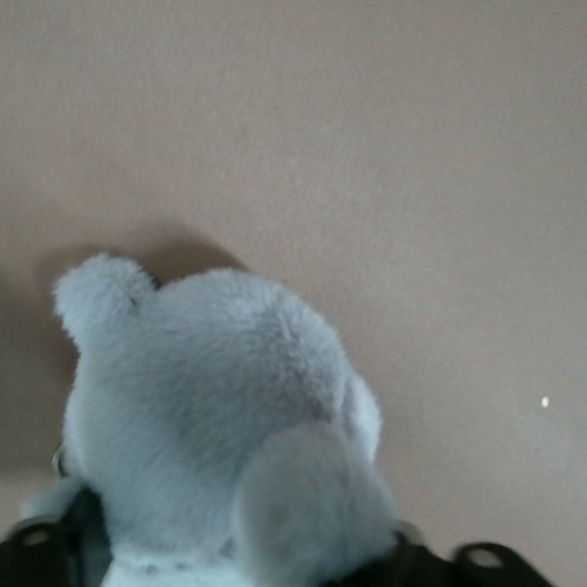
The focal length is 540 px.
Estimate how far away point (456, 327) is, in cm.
19.8
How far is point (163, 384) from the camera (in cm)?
13.0
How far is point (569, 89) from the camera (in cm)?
17.8
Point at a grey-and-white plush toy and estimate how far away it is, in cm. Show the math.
Position in the image: (223, 417)
Opposite edges: (64, 428), (373, 464)
Apparent size = √((373 - 64)² + (464 - 428)²) = 311 px
True size ≈ 7.8 cm
Distance = focal length × true size / apparent size = 540 × 7.8 / 311 = 13.5 cm
